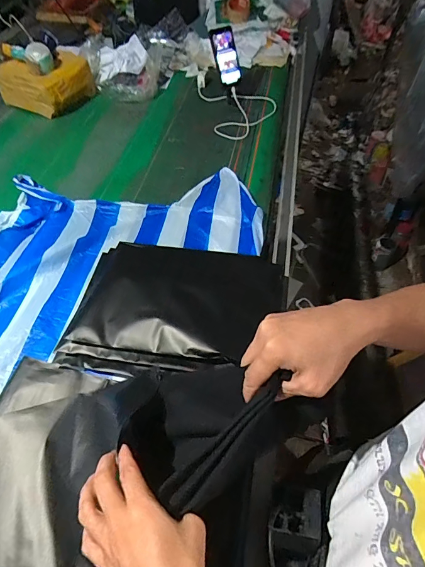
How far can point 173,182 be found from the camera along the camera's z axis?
931 millimetres

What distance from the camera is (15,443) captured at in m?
0.535

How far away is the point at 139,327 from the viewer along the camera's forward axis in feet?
1.917

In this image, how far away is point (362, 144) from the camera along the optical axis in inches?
95.47

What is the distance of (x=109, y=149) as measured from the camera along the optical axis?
3.384ft

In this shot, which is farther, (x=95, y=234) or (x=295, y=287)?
(x=295, y=287)

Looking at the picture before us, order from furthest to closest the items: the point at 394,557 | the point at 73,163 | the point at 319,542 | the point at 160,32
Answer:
the point at 160,32, the point at 73,163, the point at 319,542, the point at 394,557

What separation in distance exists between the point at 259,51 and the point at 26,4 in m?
1.649

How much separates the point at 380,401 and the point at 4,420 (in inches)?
37.24

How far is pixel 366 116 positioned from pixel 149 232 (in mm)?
2251

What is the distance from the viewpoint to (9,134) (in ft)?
3.439

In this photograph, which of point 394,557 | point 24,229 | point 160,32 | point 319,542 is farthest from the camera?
point 160,32

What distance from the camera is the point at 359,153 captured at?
94.59 inches

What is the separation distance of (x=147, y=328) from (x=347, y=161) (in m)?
2.228

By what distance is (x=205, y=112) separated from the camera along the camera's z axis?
1149 mm

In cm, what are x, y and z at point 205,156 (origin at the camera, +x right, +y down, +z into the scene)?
(-1.9, -35.7, 100.7)

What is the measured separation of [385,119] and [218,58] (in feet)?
5.794

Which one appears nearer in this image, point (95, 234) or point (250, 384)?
point (250, 384)

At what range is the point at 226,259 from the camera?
0.691 metres

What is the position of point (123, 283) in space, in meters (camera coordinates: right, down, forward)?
(-0.164, -0.001, 0.661)

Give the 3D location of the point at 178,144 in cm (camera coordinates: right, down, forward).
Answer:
(-9.7, -40.1, 103.4)

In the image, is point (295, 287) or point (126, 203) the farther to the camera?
point (295, 287)

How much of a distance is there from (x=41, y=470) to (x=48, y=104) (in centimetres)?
99.8
